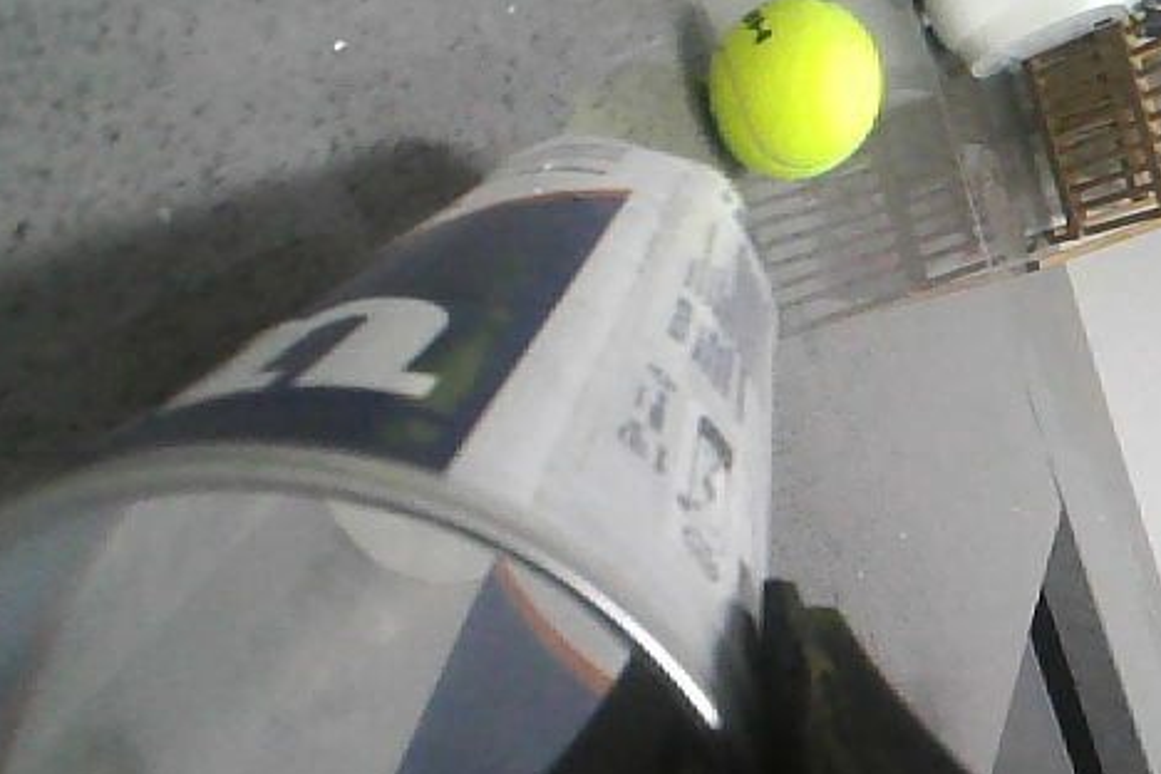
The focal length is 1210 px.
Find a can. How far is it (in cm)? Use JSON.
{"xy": [261, 663], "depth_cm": 15.6}
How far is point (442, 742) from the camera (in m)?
0.161
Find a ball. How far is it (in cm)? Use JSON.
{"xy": [795, 73], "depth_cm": 43.5}
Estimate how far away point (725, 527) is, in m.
0.126
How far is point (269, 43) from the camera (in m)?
0.242
